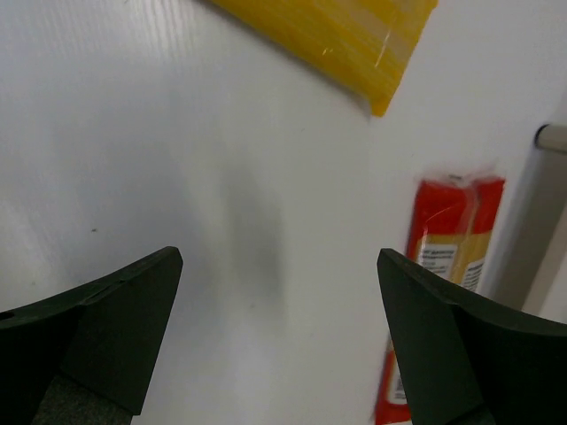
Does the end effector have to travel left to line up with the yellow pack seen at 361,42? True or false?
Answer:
False.
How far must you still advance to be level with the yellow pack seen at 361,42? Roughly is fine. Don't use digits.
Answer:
Thirteen centimetres.
